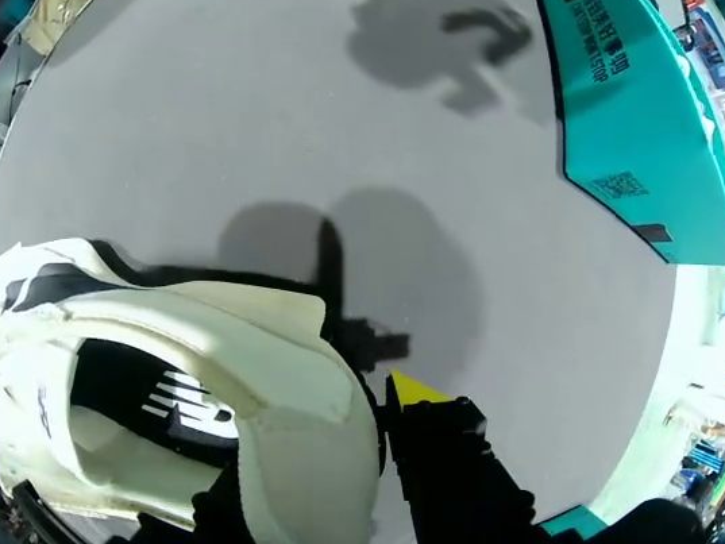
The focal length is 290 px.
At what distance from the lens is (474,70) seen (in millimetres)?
173

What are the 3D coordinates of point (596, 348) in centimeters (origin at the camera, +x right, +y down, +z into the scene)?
(22.6, 7.5, 20.1)

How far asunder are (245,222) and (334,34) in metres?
0.153

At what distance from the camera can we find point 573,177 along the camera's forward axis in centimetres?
18.1

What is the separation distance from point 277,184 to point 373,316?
0.313ft

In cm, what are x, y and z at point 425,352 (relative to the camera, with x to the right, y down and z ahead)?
(4.0, 5.1, 17.3)

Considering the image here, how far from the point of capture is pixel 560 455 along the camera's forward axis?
20.3 cm

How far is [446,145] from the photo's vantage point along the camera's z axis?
170 mm

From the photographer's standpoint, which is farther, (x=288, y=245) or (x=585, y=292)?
(x=585, y=292)

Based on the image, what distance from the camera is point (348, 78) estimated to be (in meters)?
0.159

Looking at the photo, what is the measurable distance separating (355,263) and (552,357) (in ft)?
0.588

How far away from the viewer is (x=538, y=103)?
0.601 feet

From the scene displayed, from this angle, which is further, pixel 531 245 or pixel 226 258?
pixel 531 245

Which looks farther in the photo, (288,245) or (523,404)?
(523,404)

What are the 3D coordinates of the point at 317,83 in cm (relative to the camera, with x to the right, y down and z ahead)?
(-2.9, -12.3, 15.6)

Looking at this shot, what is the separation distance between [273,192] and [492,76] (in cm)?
19.5

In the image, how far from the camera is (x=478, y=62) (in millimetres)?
174

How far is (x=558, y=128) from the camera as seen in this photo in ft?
0.613

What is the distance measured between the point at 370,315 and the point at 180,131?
0.172 m

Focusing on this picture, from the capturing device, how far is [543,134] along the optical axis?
18.4 cm
